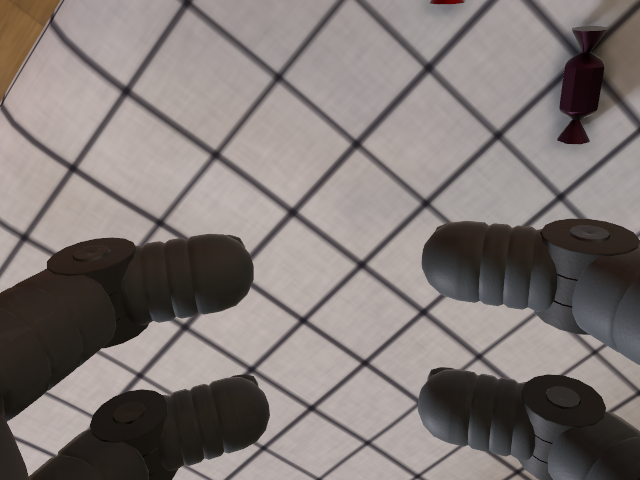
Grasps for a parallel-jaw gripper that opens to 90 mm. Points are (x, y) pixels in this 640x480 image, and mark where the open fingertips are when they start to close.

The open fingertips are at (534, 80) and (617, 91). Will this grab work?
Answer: Yes

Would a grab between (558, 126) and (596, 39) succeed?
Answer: No

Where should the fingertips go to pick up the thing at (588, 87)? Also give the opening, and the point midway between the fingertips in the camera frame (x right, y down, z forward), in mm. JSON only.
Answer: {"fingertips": [[532, 87], [620, 82]], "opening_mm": 37, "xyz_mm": [109, -66, 234]}

